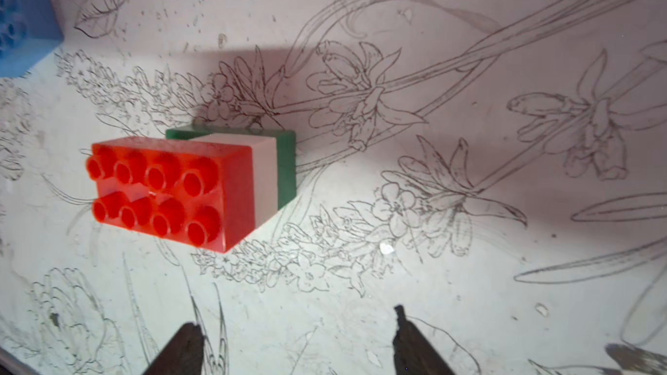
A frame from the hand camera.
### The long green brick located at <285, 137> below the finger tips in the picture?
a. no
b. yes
a.

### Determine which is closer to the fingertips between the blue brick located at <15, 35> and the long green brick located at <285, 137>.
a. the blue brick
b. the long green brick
b.

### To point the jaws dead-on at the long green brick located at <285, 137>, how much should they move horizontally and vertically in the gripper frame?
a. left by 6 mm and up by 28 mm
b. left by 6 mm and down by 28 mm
a.

